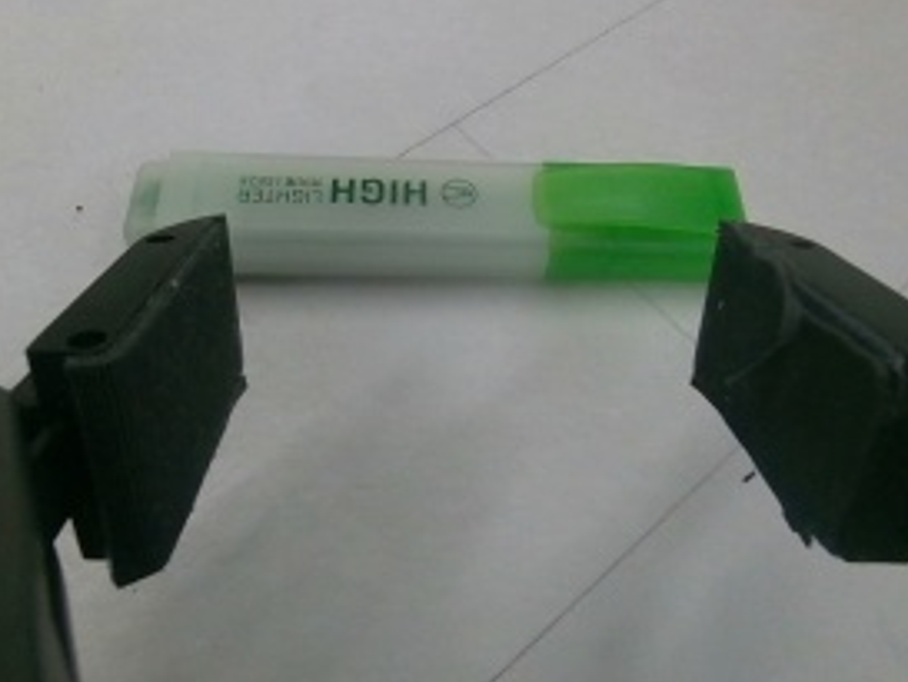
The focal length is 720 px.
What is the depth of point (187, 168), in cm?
14.3
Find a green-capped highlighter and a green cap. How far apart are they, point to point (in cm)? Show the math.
Green-capped highlighter: pixel (400, 217), depth ≈ 13.9 cm
Green cap: pixel (630, 214), depth ≈ 14.1 cm
Offset in the image plane ≈ 4.5 cm
Depth offset = 14.1 − 13.9 = 0.2 cm
Total distance = √(offset in the image plane² + depth offset²) = √(4.5² + 0.2²) = 4.5 cm
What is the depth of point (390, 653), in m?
0.114
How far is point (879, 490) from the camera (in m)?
0.078
